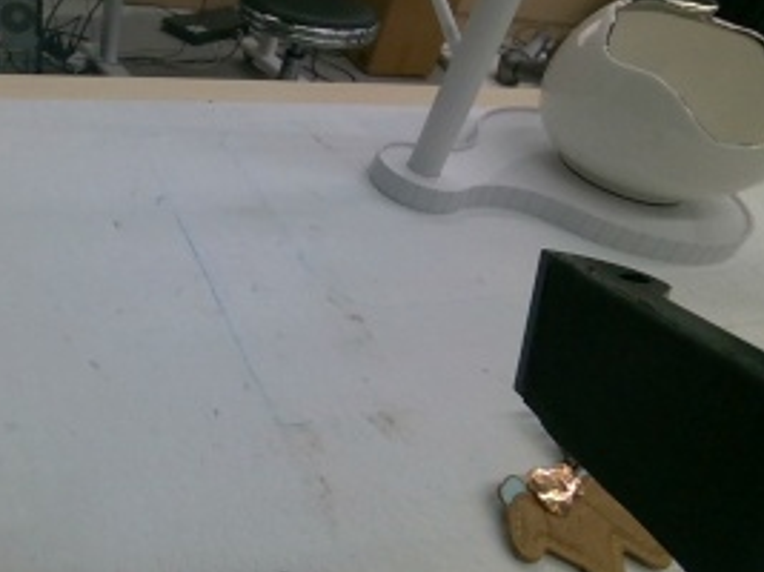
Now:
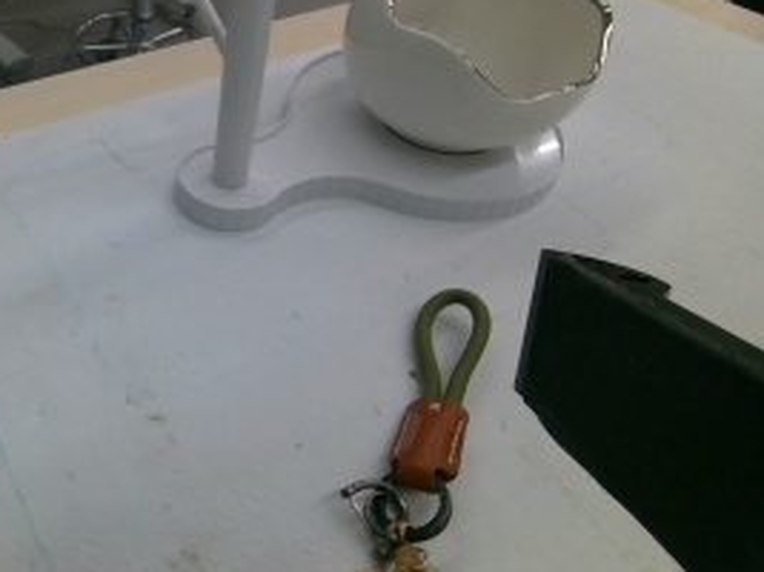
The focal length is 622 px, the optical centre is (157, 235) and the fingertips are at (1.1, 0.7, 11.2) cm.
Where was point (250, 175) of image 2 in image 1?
[443, 171]
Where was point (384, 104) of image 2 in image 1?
[577, 140]
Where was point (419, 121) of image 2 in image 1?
[612, 155]
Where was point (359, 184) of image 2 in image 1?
[543, 201]
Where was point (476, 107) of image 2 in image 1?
[678, 145]
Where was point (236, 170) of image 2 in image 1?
[433, 162]
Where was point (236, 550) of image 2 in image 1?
[428, 426]
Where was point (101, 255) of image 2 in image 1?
[304, 198]
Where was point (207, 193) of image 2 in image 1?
[405, 173]
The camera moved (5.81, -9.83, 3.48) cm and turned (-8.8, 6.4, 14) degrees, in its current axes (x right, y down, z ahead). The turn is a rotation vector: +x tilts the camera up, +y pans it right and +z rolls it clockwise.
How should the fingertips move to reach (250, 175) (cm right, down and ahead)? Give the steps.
Match in image 1: (443, 171)
Lens distortion: small
Corrected for the turn = (443, 171) rotated by (8.8, -6.4, -14) degrees = (337, 18)
Shift in y = 18 - 175 = -157 px
Pixels from centre = 18 - 235 = -217 px
Depth = (focal length * move down - pixels from centre * move ahead) / shift = (622 * (-9.83) - (-217) * 3.48) / (-157) = (-6114.26 - (-755.16)) / (-157) = -5359.1 / (-157) = 34.1 cm
Right of the camera = (x - centre x) * depth / focal length = (250 - 157) * 34.1 / 622 = 5.1 cm
Down from the camera = (y - centre y) * depth / focal length = (175 - 235) * 34.1 / 622 = -3.3 cm
From the fingertips = (right, down, depth) - fingertips = (5.1, -3.3, 34.1) - (1.1, 0.7, 11.2) = (4.0, -4.0, 22.9) cm
If I closed now, would that point be between the fingertips? no
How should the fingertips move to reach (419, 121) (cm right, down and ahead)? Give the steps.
Match in image 1: (612, 155)
Lens distortion: small
Corrected for the turn = (612, 155) rotated by (8.8, -6.4, -14) degrees = (488, -33)
Shift in y = -33 - 121 = -154 px
Pixels from centre = -33 - 235 = -268 px
Depth = (focal length * move down - pixels from centre * move ahead) / shift = (622 * (-9.83) - (-268) * 3.48) / (-154) = (-6114.26 - (-932.64)) / (-154) = -5181.62 / (-154) = 33.6 cm
Right of the camera = (x - centre x) * depth / focal length = (419 - 157) * 33.6 / 622 = 14.2 cm
Down from the camera = (y - centre y) * depth / focal length = (121 - 235) * 33.6 / 622 = -6.2 cm
From the fingertips = (right, down, depth) - fingertips = (14.2, -6.2, 33.6) - (1.1, 0.7, 11.2) = (13.1, -6.9, 22.4) cm
If I closed now, would that point be between the fingertips? no
